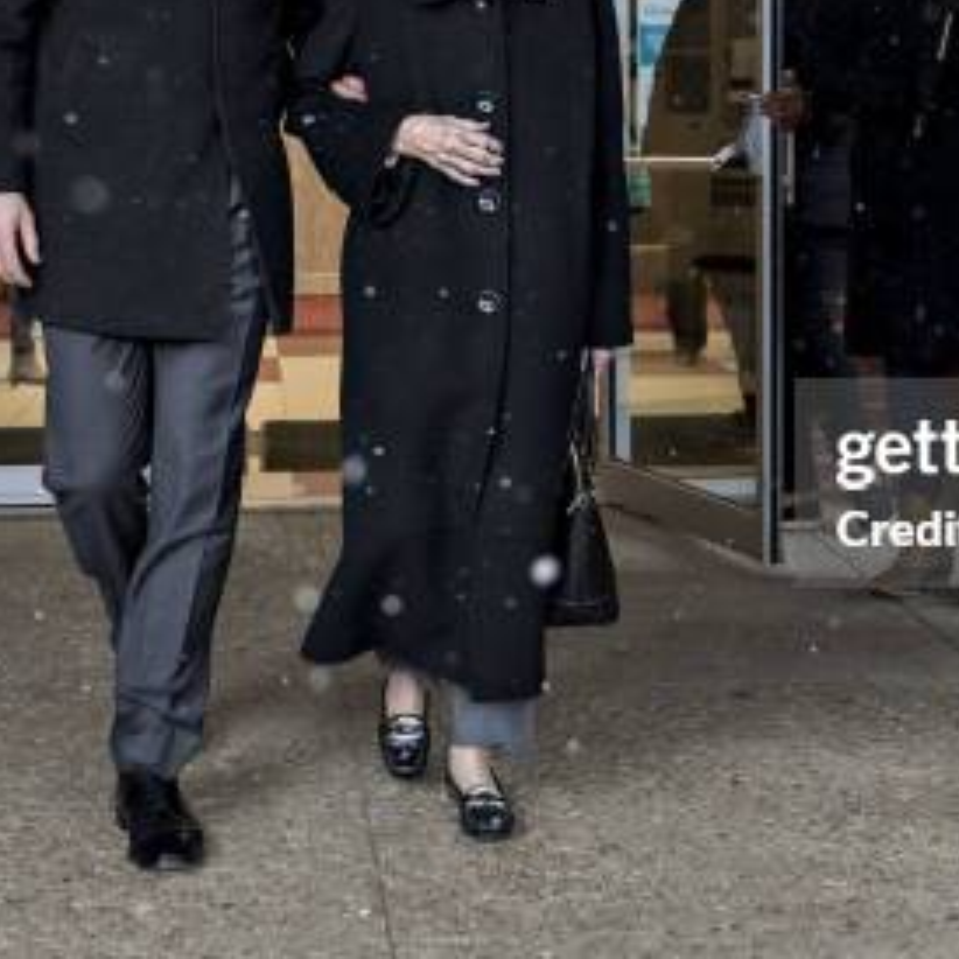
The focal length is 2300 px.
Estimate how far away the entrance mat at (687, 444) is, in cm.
676.6
